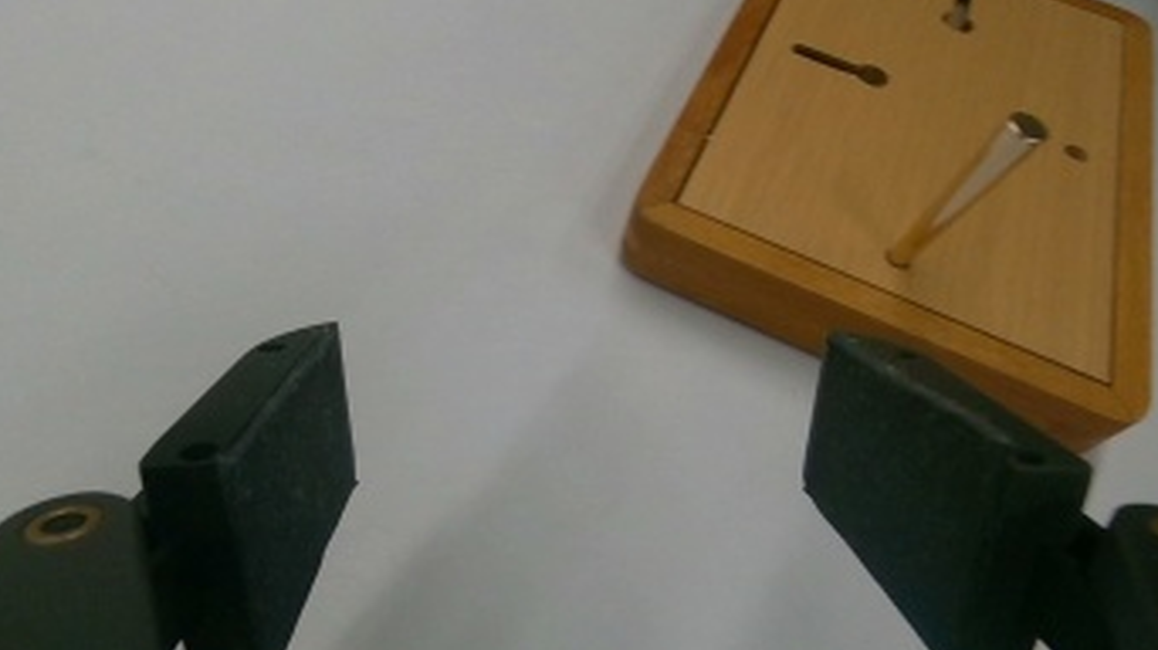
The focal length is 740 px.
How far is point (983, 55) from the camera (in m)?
0.216
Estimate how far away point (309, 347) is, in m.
0.095
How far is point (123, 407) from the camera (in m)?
0.153
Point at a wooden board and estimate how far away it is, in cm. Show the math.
Pixel: (807, 160)
Endpoints: (702, 84), (1150, 248)
Apparent size = √((1150 − 702)² + (248 − 84)²) = 477 px
Actual size ≈ 11.9 cm
Distance = focal length × actual size / apparent size = 740 × 11.9 / 477 = 18.5 cm
